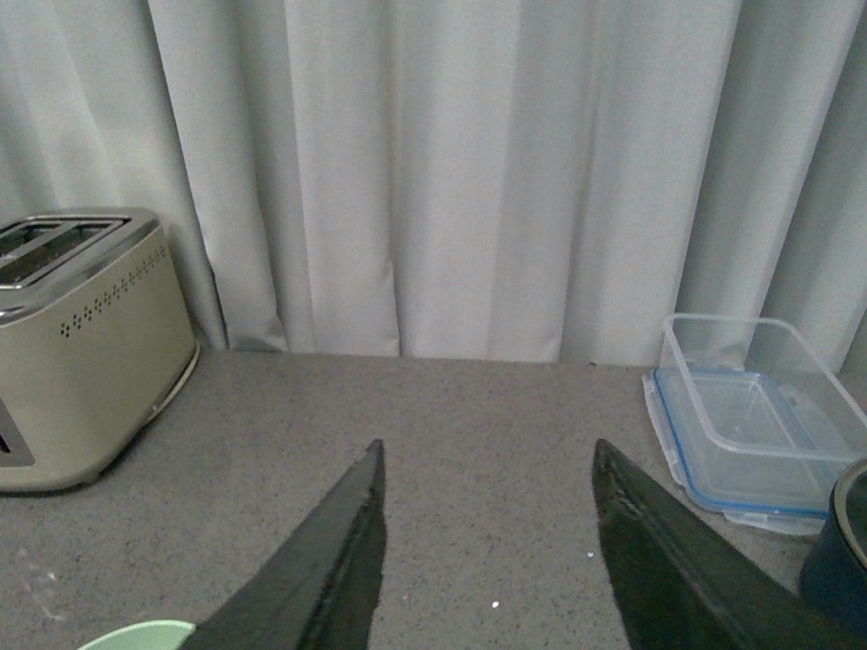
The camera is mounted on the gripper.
How far off is the green bowl at (167, 630) from the hand's fingertips? Reply in plain English.
Answer: Straight-line range from the fingertips to the green bowl at (167, 630): 261 mm.
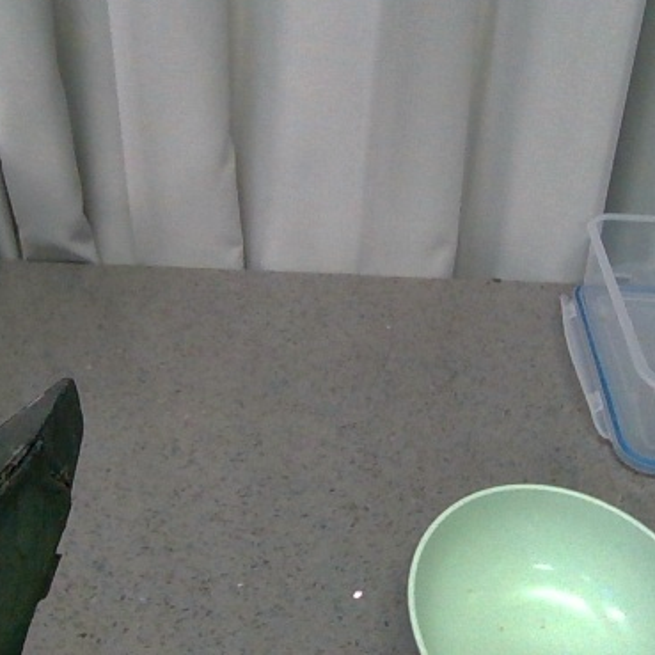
How far off is the green bowl at (535, 570) from the hand's fingertips? Reply in plain English.
Answer: Straight-line range from the fingertips to the green bowl at (535, 570): 330 mm.
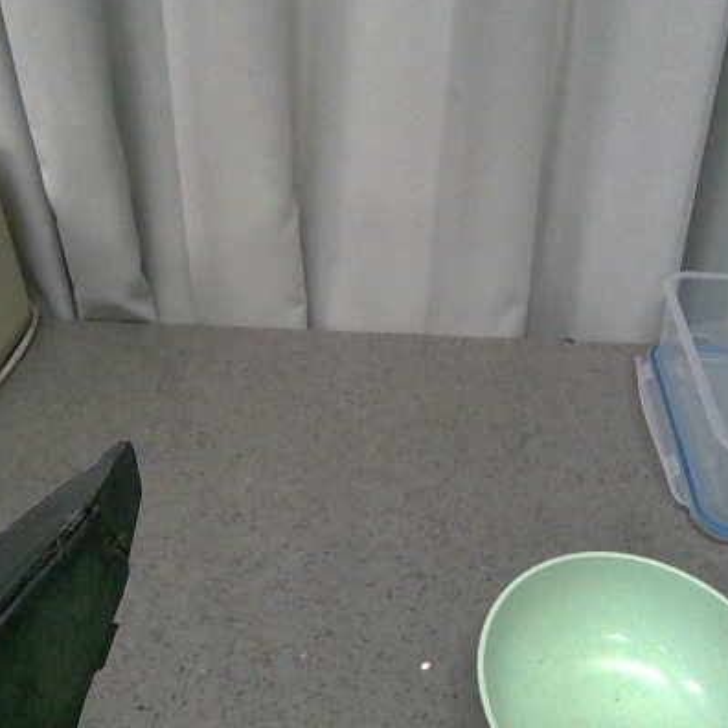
How far off is the green bowl at (596, 640) from the hand's fingertips? Reply in plain English.
Answer: Straight-line range from the fingertips to the green bowl at (596, 640): 328 mm.
